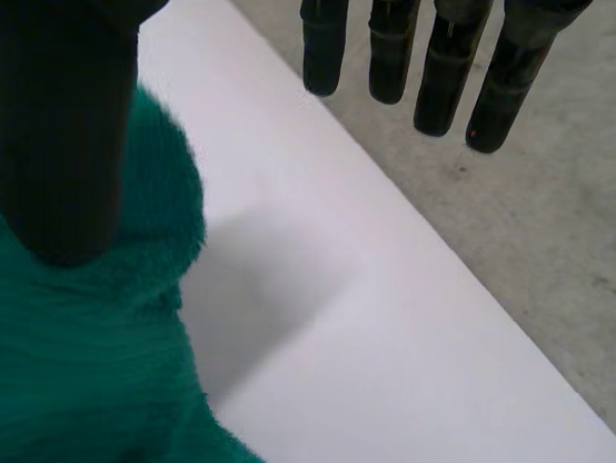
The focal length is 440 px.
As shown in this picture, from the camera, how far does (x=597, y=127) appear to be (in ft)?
1.506

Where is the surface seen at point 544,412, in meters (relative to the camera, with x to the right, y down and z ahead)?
(0.243, 0.186, 0.447)

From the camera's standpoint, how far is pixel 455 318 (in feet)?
1.523

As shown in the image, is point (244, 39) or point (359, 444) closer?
point (359, 444)

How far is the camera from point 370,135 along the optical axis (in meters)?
0.582

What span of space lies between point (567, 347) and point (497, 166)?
0.238m

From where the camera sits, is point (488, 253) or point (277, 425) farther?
point (488, 253)

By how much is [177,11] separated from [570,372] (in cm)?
65.4

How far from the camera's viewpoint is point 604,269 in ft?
1.605

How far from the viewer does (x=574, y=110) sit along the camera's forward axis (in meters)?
0.466

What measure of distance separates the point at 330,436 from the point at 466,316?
249 mm

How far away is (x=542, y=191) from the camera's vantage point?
1.641ft

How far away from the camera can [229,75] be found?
1.644 feet

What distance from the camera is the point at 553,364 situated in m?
0.539

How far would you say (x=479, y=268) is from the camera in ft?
1.824

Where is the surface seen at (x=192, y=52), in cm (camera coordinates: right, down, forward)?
(-12.9, -20.0, 48.8)

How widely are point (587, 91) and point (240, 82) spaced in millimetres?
377

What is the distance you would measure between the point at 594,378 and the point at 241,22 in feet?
2.117

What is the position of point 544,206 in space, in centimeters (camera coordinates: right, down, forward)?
(27.4, -2.9, 50.3)

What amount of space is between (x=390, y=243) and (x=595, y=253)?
0.234 meters
